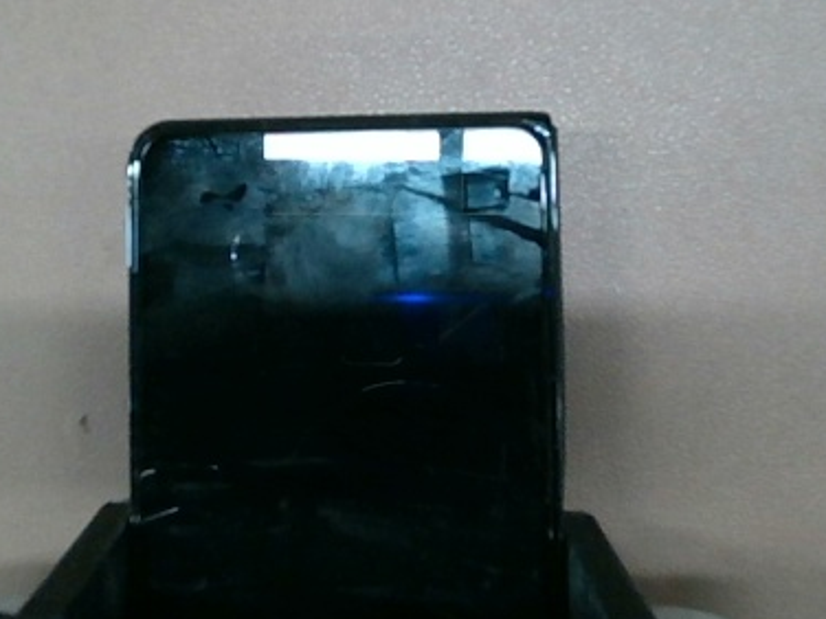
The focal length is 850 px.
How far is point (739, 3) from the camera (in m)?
0.148
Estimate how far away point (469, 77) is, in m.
0.150
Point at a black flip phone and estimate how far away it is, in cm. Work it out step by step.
Location: (345, 361)
Endpoints: (130, 429), (559, 423)
Size in the image = sqrt((559 - 130)^2 + (429 - 423)^2) = 429 px
Physical size ≈ 7.0 cm
Distance = focal length * physical size / size in the image = 850 * 7.0 / 429 = 13.9 cm
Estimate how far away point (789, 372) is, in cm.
14.6
